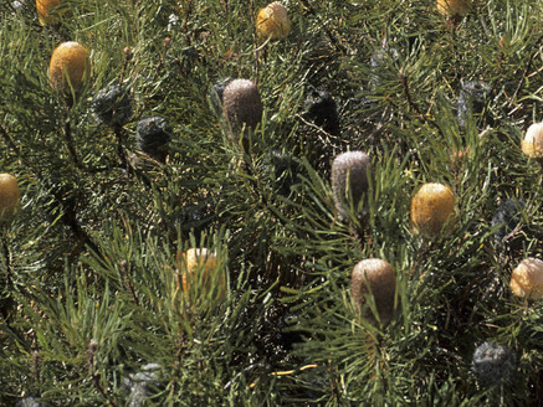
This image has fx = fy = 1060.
[request] need distance the grey seed cone located at 351,184 to the spot at pixel 91,73
(Unit: meters) Answer in a sentence.
[reply] A string stretched from the grey seed cone located at 351,184 to the spot at pixel 91,73 would measure 0.49m.
[request] Is the grey seed cone located at 351,184 in excess of 0.6m from the lens?
[reply] Yes.
[request] Let me know the depth of the spot at pixel 318,16. (Unit: meters) Answer in a sentence.
[reply] Relative to the camera, the spot at pixel 318,16 sits at a depth of 1.99m.
[request] the spot at pixel 201,160 vs the spot at pixel 347,238, which is further away
Answer in a sentence.
[reply] Between the spot at pixel 201,160 and the spot at pixel 347,238, the object deeper in the scene is the spot at pixel 201,160.
[request] Give me the range from the camera to the spot at pixel 91,73. (Unit: meters) Tell me briefly.
[reply] The depth of the spot at pixel 91,73 is 1.67m.
